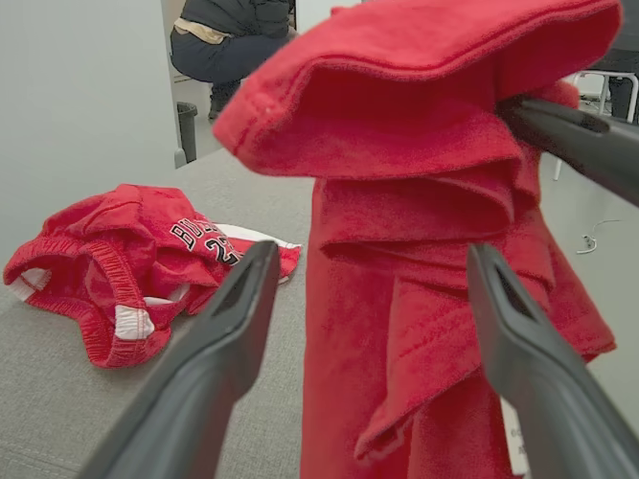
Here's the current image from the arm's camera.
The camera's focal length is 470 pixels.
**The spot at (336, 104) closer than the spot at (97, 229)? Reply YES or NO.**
YES

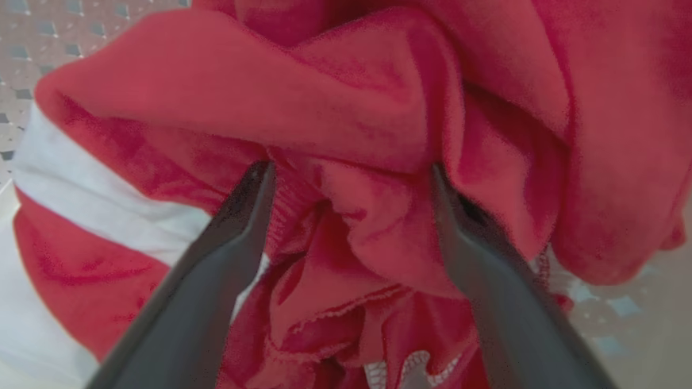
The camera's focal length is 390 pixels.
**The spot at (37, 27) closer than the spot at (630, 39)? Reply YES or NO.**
NO

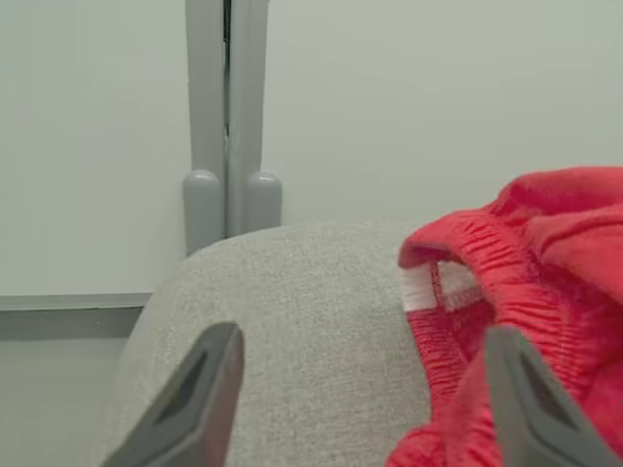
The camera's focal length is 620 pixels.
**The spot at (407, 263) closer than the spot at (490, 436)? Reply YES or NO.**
NO

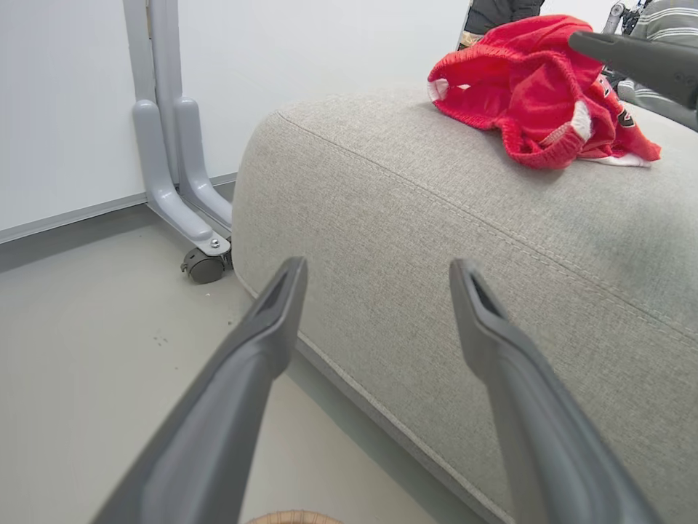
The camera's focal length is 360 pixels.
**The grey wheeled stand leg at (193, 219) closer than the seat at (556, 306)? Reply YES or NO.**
NO

